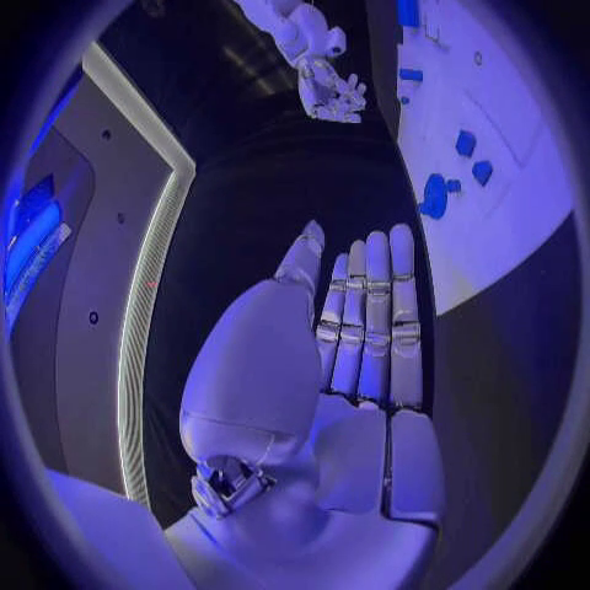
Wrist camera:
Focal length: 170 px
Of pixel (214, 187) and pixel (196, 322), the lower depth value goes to pixel (196, 322).
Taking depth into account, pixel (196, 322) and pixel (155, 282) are 64 centimetres apart.
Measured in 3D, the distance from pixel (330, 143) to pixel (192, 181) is 131 centimetres.
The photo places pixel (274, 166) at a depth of 86 centimetres.
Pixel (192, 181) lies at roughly 128 centimetres from the camera.
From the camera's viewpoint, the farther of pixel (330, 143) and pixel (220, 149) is pixel (220, 149).
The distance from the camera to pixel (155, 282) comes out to 100 centimetres.
